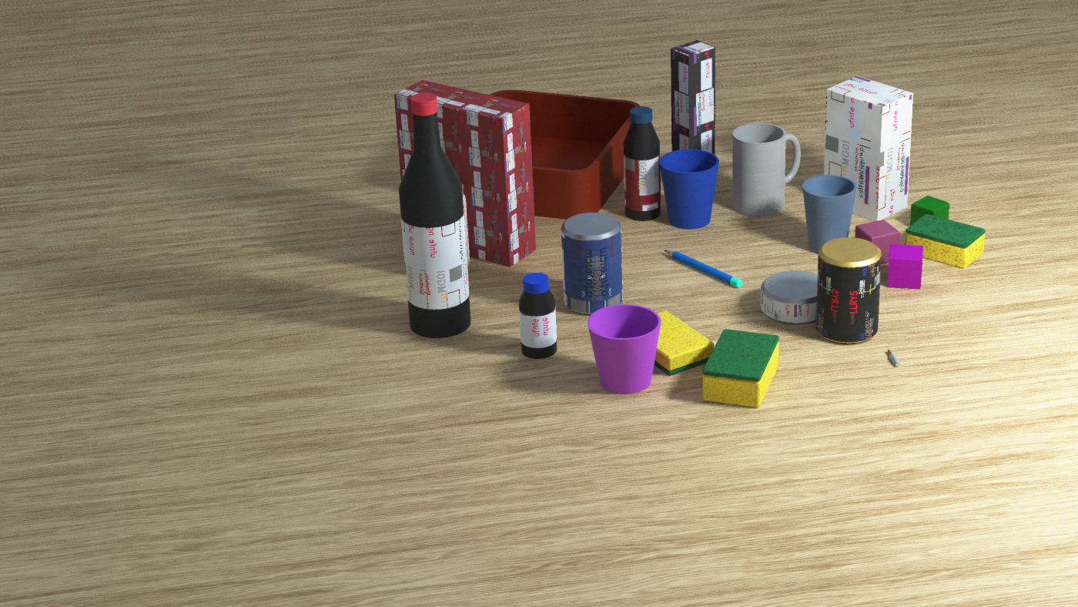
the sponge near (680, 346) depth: 2.30m
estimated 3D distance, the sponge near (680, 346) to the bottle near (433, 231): 0.32m
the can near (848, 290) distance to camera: 2.30m
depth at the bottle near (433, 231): 2.33m
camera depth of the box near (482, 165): 2.51m
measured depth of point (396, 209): 2.73m
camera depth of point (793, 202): 2.70m
